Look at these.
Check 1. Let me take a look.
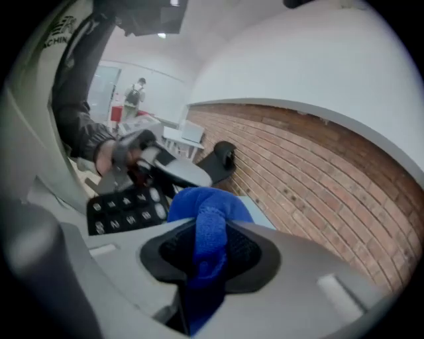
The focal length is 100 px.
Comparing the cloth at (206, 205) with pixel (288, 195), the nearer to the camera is the cloth at (206, 205).
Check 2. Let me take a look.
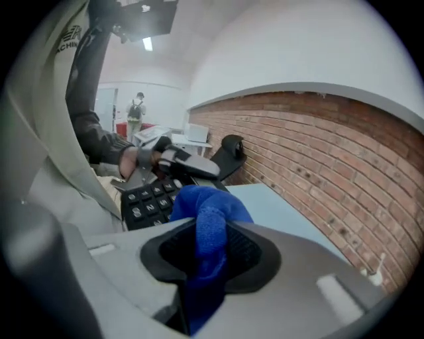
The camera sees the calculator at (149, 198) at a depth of 113 millimetres.
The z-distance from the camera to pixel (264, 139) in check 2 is 706 millimetres.
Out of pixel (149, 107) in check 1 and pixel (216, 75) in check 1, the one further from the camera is pixel (149, 107) in check 1.
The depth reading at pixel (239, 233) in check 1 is 73 millimetres.
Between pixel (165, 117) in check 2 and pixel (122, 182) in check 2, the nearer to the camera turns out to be pixel (122, 182) in check 2.
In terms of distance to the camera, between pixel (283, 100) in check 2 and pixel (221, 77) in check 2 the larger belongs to pixel (221, 77) in check 2.
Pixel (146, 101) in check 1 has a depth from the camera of 2480 millimetres.
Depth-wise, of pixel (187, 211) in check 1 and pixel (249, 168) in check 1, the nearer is pixel (187, 211) in check 1.
